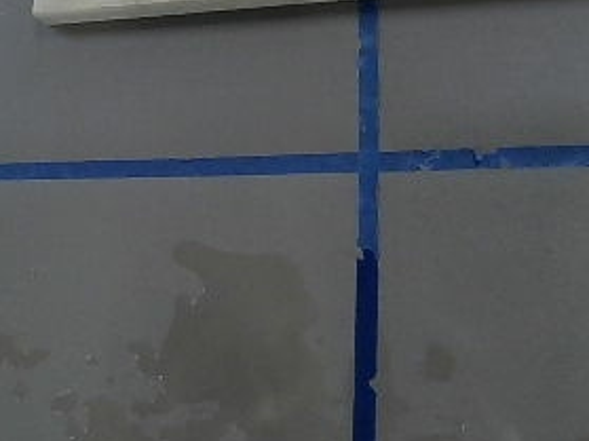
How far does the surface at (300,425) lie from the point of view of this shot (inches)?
18.4 in
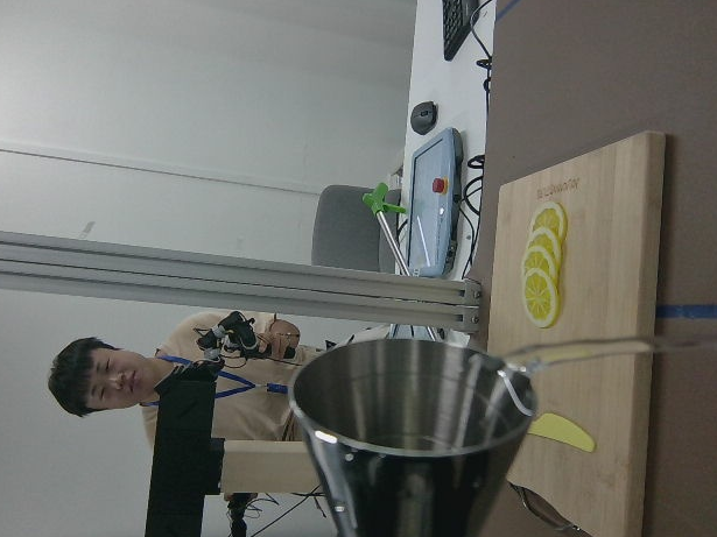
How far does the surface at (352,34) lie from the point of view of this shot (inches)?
109.6 in
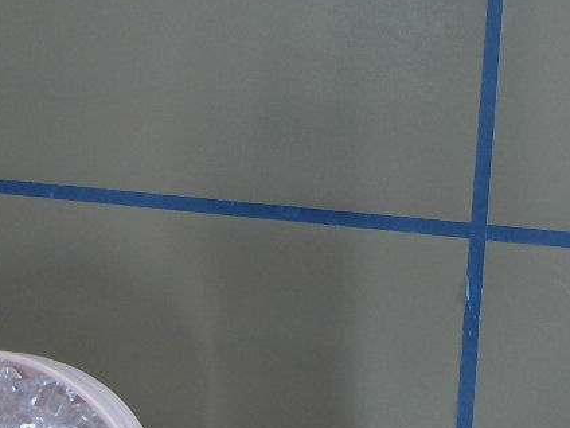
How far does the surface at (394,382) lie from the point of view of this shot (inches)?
15.7 in
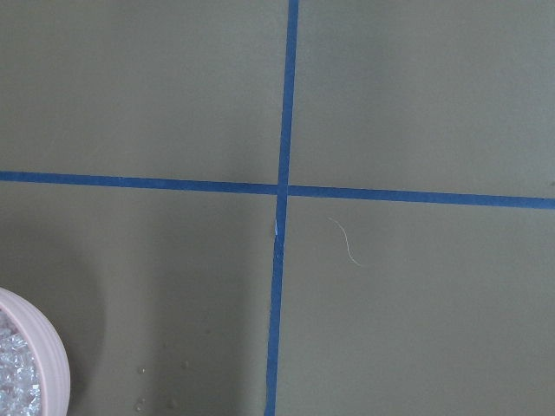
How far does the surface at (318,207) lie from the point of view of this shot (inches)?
15.4 in
